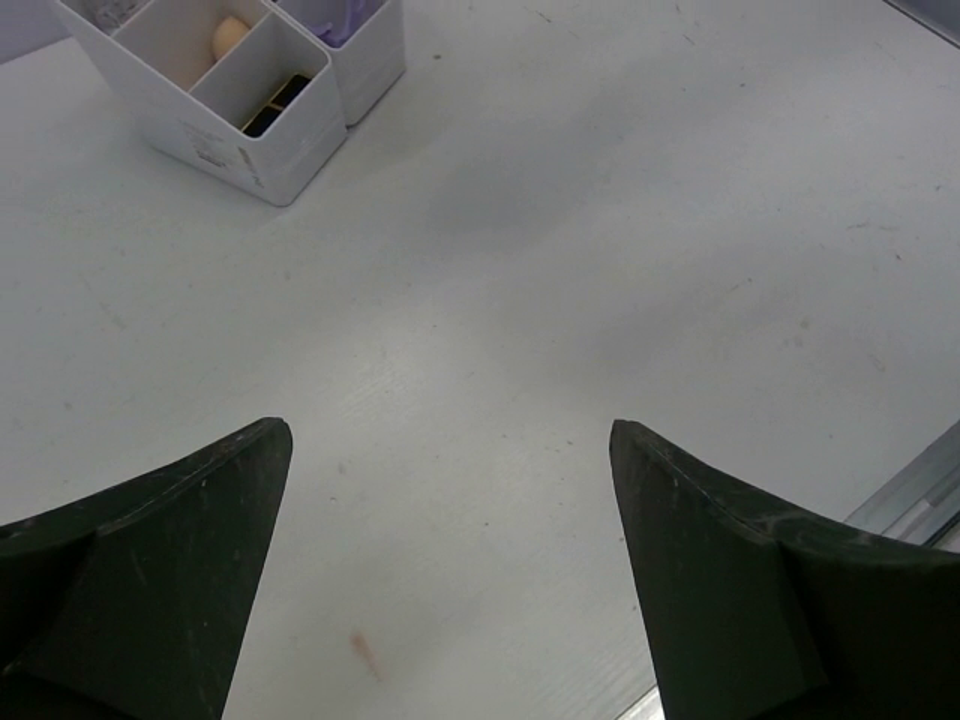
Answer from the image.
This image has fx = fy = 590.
[request] How far in front of the end effector tip, along its axis, is the box at (195, 143) in inches? Leave out the unit.
[reply] 12.2
[request] Must the end effector translate rightward to align with the box at (195, 143)?
[reply] No
